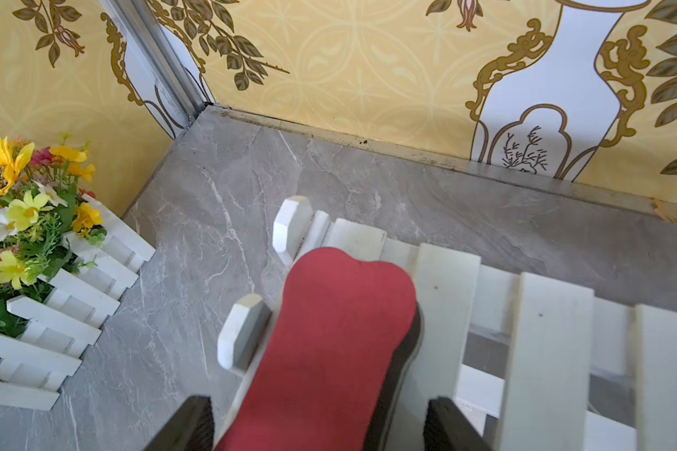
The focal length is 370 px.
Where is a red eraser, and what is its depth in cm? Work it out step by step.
Pixel: (332, 330)
Edges: (251, 384), (391, 421)
Apparent size = sqrt((391 - 251)^2 + (421 - 384)^2) = 145 px
Real size: about 3.5 cm
Distance = focal length * real size / apparent size = 370 * 3.5 / 145 = 8.9 cm
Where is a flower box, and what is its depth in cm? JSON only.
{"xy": [5, 273], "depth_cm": 31.9}
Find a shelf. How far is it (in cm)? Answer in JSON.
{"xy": [555, 330], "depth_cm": 10.4}
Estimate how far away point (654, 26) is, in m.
0.29
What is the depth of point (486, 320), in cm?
11.1
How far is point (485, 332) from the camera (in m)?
0.11
